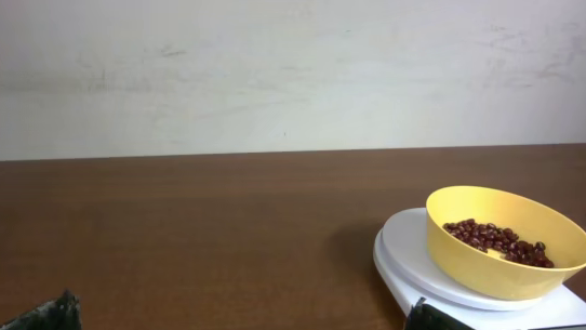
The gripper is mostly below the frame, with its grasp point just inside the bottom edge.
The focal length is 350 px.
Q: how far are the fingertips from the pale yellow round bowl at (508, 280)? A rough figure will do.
256 millimeters
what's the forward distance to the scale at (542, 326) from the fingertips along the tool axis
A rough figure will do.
132 millimeters
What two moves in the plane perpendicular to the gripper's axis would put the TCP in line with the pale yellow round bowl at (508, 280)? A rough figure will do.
Right by 194 millimeters / down by 98 millimeters
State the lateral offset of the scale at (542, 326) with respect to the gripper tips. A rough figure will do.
Right by 235 millimeters
